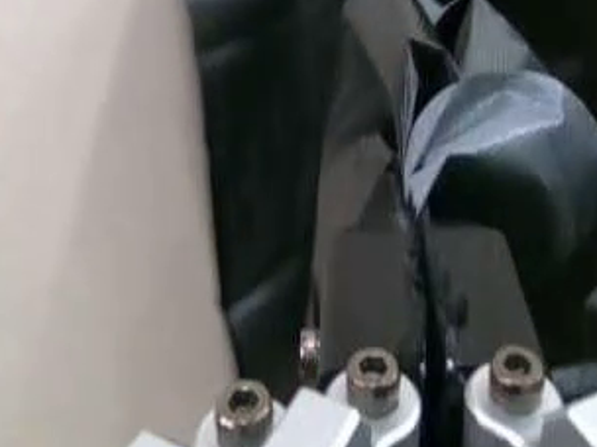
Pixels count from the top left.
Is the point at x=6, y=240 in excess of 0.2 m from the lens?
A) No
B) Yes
B
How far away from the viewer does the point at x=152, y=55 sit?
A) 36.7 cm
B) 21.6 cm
A
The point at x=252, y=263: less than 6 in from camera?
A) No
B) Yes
A
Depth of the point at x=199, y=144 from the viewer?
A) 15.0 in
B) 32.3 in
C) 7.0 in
A
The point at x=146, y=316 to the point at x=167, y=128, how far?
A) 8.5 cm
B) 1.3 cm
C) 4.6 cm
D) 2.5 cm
A
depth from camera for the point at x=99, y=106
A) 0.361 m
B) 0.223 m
A
